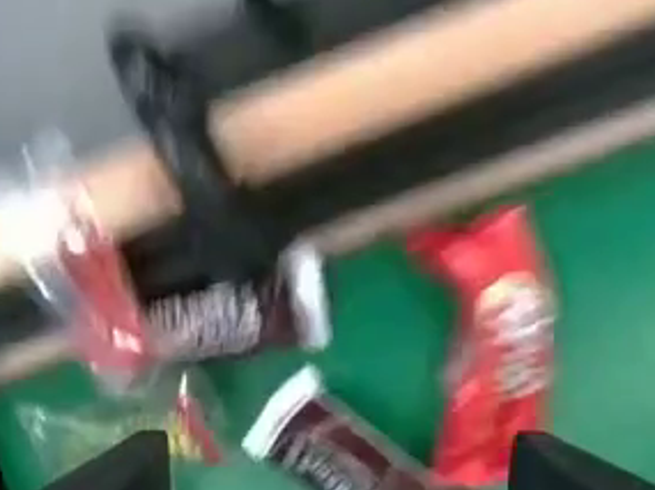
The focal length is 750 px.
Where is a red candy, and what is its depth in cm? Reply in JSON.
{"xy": [486, 256], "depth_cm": 20.8}
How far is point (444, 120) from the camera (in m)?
0.209
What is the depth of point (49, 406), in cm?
24.8
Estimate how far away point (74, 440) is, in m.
0.245
